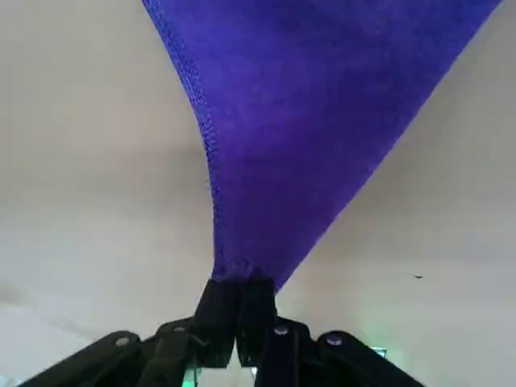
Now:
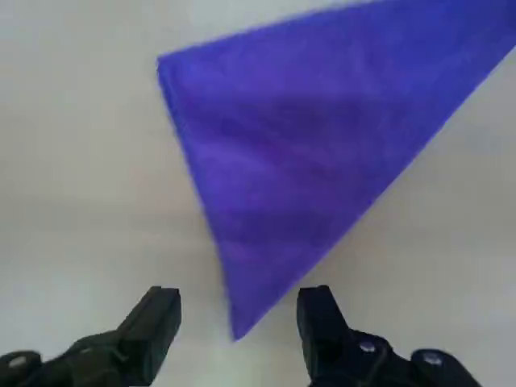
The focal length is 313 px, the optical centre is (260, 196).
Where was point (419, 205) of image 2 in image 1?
[492, 86]
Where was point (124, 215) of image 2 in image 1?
[111, 141]
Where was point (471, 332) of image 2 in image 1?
out of view
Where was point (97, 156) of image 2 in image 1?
[58, 66]
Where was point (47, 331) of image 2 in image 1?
[68, 272]
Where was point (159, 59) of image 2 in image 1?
out of view
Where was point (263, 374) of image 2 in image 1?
[293, 300]
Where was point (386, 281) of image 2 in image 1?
[437, 192]
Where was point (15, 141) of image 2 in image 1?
out of view
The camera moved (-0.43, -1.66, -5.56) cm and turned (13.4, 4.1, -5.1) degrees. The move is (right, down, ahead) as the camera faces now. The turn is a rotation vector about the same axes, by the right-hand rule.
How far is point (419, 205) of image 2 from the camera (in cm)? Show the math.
Same point in image 1: (492, 86)
Lens distortion: small
With the camera's turn undone = (492, 86) rotated by (-13.4, -4.1, 5.1) degrees = (455, 184)
Disparity in x = 455 - 419 = 36 px
Pixels from centre = 455 - 260 = 195 px
Depth = (focal length * move right - pixels from centre * move ahead) / disparity = (313 * (-0.43) - 195 * (-5.56)) / 36 = (-134.59 - (-1084.2)) / 36 = 949.61 / 36 = 26.4 cm
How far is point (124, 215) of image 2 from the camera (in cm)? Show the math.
Same point in image 1: (111, 141)
Lens distortion: small
With the camera's turn undone = (111, 141) rotated by (-13.4, -4.1, 5.1) degrees = (88, 200)
Disparity in x = 88 - 124 = -36 px
Pixels from centre = 88 - 260 = -172 px
Depth = (focal length * move right - pixels from centre * move ahead) / disparity = (313 * (-0.43) - (-172) * (-5.56)) / (-36) = (-134.59 - 956.32) / (-36) = -1090.91 / (-36) = 30.3 cm
